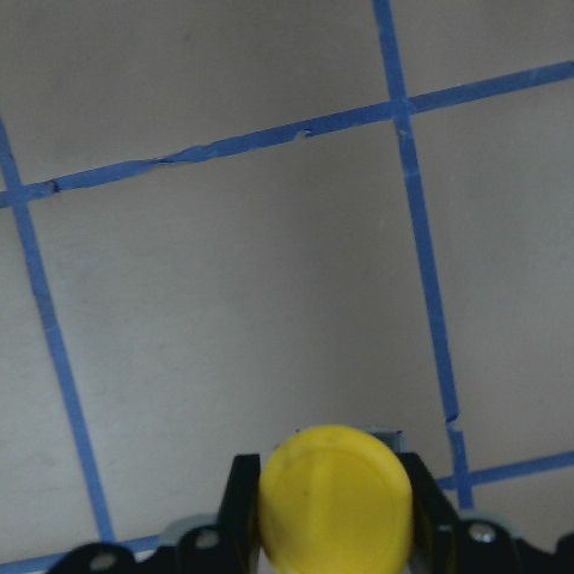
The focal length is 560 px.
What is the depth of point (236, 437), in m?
0.362
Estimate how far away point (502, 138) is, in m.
0.332
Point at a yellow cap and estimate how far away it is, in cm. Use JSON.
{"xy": [334, 490], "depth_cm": 13.3}
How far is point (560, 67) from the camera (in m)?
0.325
